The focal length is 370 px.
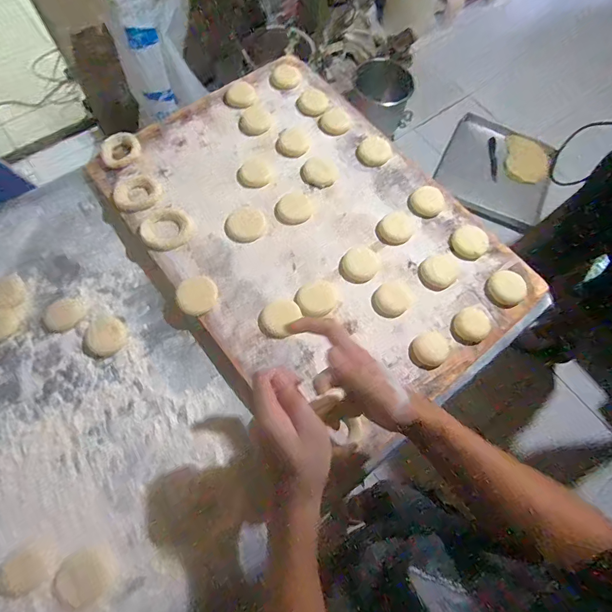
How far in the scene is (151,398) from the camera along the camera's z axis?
0.498 meters

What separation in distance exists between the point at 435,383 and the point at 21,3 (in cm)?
279.0

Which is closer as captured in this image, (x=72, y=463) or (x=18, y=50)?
(x=72, y=463)

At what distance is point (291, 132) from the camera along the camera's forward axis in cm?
63.1

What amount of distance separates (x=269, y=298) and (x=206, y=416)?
179 millimetres

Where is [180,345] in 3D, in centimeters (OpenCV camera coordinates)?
(-17.6, 5.5, 52.4)

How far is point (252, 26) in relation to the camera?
153.9 centimetres

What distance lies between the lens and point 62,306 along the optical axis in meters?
0.538

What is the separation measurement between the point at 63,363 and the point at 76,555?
0.233 metres

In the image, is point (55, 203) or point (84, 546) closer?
point (84, 546)

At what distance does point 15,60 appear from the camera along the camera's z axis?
198.6cm

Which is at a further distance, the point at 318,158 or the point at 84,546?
the point at 318,158

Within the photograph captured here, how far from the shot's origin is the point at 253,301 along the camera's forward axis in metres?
0.524

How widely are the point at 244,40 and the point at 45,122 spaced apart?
115.5cm

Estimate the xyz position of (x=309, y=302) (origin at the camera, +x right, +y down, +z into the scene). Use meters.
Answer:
(0.005, -0.005, 0.519)

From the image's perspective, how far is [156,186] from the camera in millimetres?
585

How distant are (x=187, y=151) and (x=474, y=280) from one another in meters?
0.498

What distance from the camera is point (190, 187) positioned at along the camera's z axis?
23.11 inches

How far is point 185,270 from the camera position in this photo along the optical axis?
534mm

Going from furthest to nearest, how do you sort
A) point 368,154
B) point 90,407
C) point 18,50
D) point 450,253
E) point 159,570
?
1. point 18,50
2. point 368,154
3. point 450,253
4. point 90,407
5. point 159,570

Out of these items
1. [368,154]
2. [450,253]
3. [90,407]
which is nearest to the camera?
[90,407]

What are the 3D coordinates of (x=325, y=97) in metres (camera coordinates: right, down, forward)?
(0.035, -0.369, 0.659)

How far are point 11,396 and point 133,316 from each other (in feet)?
0.596
